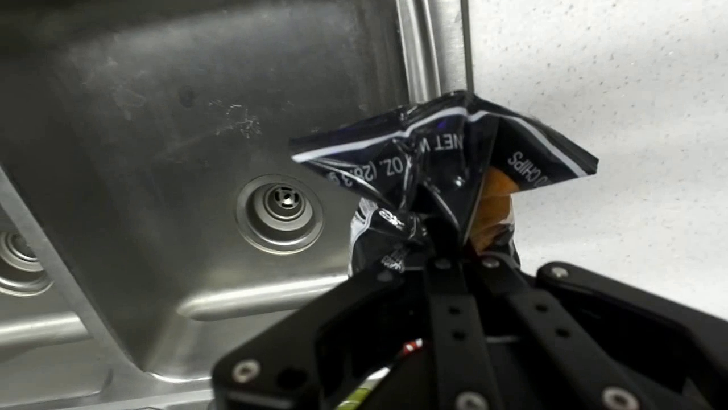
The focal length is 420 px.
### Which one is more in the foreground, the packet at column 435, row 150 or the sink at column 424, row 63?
packet

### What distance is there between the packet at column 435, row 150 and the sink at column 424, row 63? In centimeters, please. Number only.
20.5

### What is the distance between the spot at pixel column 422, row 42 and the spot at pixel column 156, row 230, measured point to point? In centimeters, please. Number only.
41.4

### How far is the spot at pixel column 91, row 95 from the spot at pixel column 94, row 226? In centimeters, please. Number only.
14.3

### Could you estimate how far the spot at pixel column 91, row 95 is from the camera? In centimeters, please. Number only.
45.2

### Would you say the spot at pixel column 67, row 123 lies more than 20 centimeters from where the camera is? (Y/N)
Y

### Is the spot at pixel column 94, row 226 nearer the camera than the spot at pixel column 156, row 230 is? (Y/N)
Y

